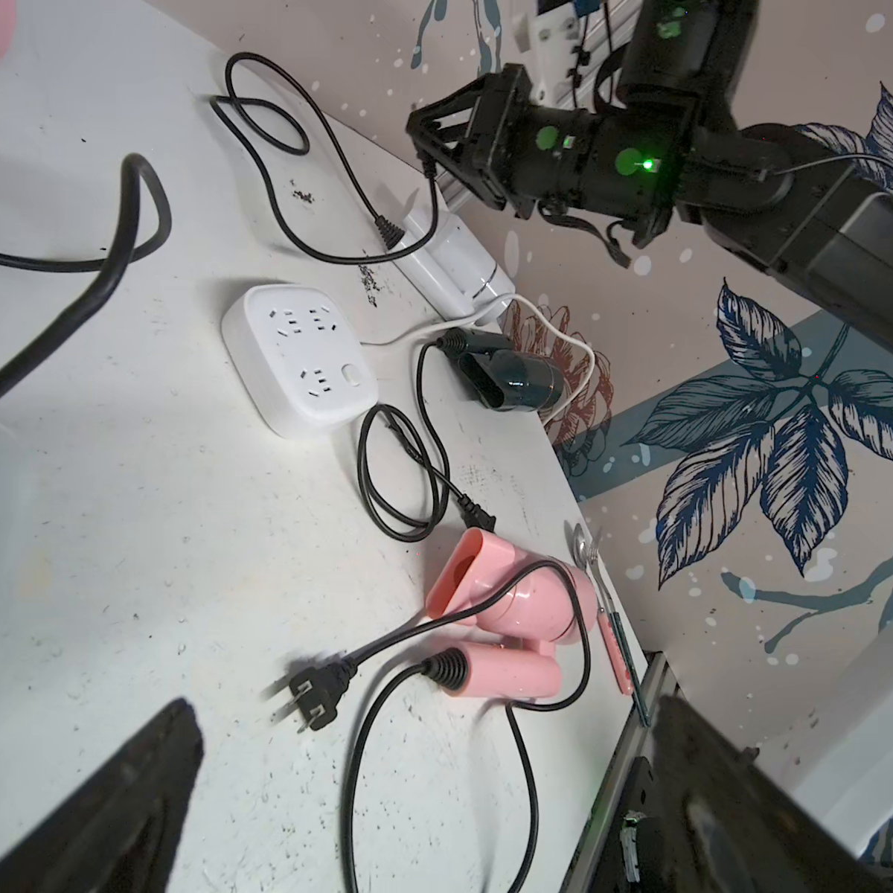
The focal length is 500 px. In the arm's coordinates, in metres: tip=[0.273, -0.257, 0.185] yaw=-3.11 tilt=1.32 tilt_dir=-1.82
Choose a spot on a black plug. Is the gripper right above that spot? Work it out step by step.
Black plug: pixel (318, 686)
Going straight down, the gripper lands at: (73, 810)
Gap right in the image ~ 0.089 m
Gap up in the image ~ 0.055 m
Image right, in the arm's axes = (cos(yaw), sin(yaw)) = (cos(-3.11), sin(-3.11)) = (-1.000, -0.032)
Image up, in the arm's axes = (-sin(yaw), cos(yaw)) = (0.032, -1.000)
Move = gap right * image right + gap up * image up = 0.089 * (-1.000, -0.032) + 0.055 * (0.032, -1.000) = (-0.087, -0.058) m
Goal = tip + move = (0.273, -0.257) + (-0.087, -0.058) = (0.186, -0.315) m
Length of the move = sqrt((-0.087)**2 + (-0.058)**2) = 0.105 m
Lined up (within 0.02 m)? 0.105 >= 0.02, so no
